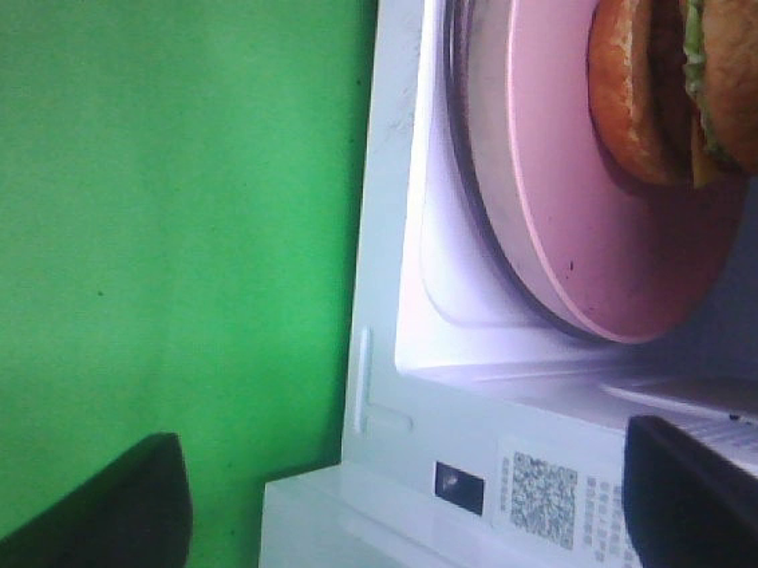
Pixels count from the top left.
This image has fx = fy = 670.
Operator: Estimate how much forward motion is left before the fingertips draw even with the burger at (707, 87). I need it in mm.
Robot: Around 151 millimeters.
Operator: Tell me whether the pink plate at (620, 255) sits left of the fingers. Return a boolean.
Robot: False
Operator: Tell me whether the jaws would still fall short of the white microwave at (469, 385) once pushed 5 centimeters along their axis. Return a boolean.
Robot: True
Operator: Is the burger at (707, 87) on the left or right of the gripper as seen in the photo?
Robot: Right.
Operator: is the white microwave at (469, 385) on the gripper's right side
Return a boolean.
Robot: True
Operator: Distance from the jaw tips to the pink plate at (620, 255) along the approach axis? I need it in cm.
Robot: Around 19.8 centimeters.
